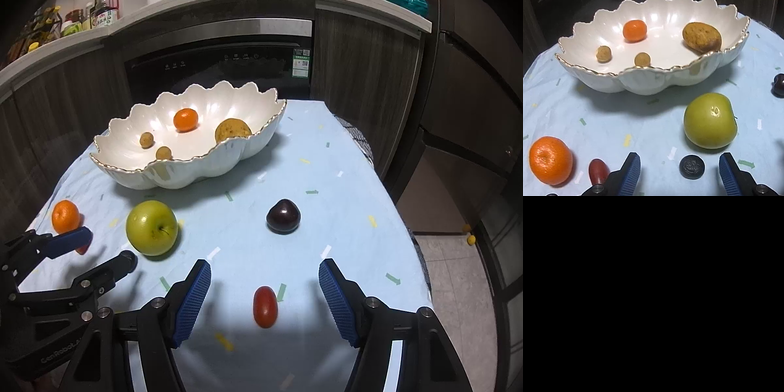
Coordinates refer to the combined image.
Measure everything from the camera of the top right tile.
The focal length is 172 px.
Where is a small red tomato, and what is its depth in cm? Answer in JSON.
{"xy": [598, 171], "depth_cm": 12.8}
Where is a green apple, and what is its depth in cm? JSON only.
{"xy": [710, 120], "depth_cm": 12.7}
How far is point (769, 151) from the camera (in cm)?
14.6
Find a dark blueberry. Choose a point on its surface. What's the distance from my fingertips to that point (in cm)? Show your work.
Where the fingertips would meet: at (679, 157), depth ≈ 13.1 cm
Dark blueberry: at (692, 167), depth ≈ 13.4 cm
Forward = object depth - fingertip depth = 13.4 - 13.1 = 0.3 cm
Right of the fingertips ≈ 1.0 cm
Down from the fingertips ≈ 1.0 cm
Straight-line distance = √(forward² + right² + down²) = √(0.3² + 1.0² + 1.0²) = 1.4 cm
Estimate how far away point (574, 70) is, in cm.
13.7
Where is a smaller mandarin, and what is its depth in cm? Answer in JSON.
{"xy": [635, 30], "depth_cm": 26.5}
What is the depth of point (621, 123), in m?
0.178
